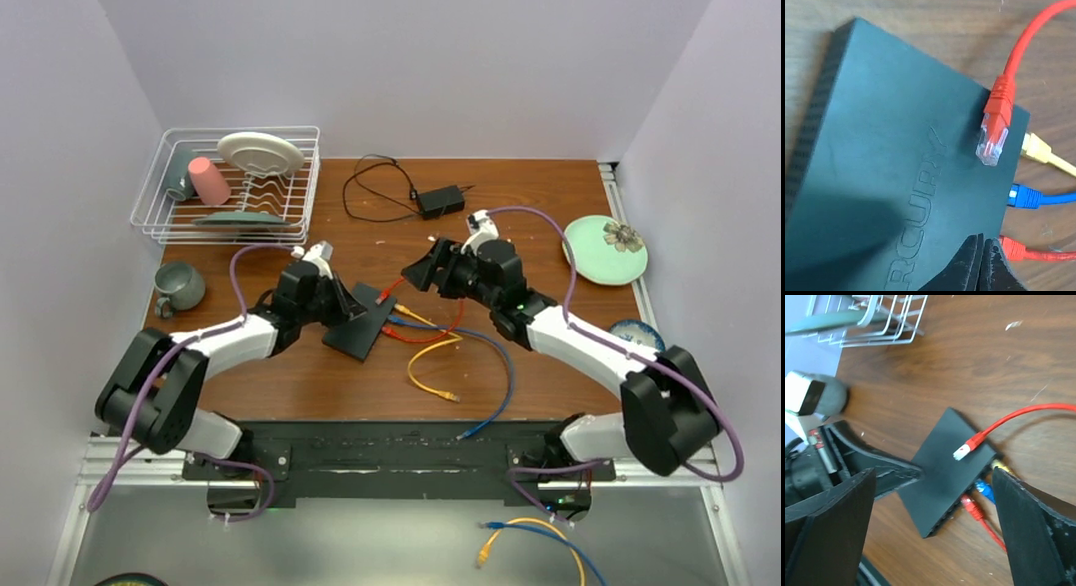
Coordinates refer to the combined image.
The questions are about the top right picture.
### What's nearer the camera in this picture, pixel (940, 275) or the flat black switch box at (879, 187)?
Pixel (940, 275) sits closer.

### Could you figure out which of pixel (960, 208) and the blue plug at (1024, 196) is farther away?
Farther: the blue plug at (1024, 196)

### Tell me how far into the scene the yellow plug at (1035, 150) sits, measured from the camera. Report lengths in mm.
Its depth is about 223 mm.

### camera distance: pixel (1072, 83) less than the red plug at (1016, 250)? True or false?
false

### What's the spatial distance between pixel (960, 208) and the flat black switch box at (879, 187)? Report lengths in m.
Roughly 0.042 m in a straight line.

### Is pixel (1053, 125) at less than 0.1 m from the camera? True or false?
false

